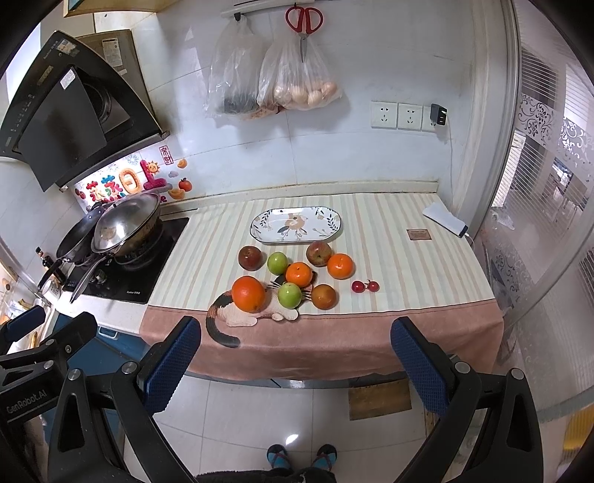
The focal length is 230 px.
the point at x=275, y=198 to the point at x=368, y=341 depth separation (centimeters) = 41
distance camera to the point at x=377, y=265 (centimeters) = 57
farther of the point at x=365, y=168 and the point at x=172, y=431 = point at x=172, y=431
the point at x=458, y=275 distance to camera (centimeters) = 50
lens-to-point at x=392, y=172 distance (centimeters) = 74
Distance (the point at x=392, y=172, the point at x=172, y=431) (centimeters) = 171
